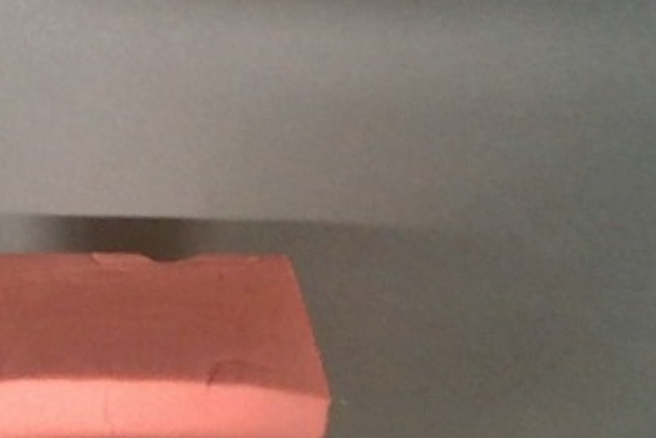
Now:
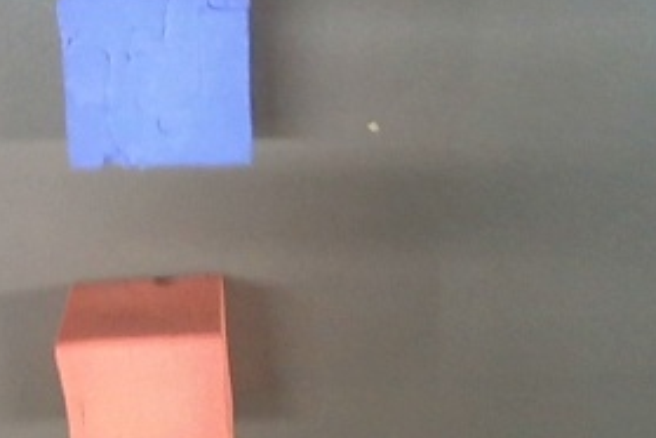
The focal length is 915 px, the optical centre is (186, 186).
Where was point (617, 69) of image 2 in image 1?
out of view
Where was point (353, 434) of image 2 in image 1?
[464, 416]
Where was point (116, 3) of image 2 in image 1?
out of view
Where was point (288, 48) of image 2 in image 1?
out of view
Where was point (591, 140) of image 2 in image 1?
out of view
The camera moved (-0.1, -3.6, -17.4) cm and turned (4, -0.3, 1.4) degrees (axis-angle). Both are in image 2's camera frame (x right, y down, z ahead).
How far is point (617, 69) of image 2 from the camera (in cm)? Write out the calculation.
Match in image 1: out of view, so can't triangulate
Depth ≈ 34.8 cm
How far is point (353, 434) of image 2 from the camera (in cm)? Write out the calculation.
Match in image 1: (464, 416)
Lens distortion: small
Corrected for the turn = (464, 416) rotated by (-4, 0.3, -1.4) degrees = (481, 479)
Parallax in x = 481 - 353 = 128 px
Pixels from centre = 481 - 186 = 295 px
Depth = (focal length * move right - pixels from centre * move ahead) / parallax = (915 * (-0.1) - 295 * (-17.4)) / 128 = (-91.5 - (-5133)) / 128 = 5041.5 / 128 = 39.4 cm
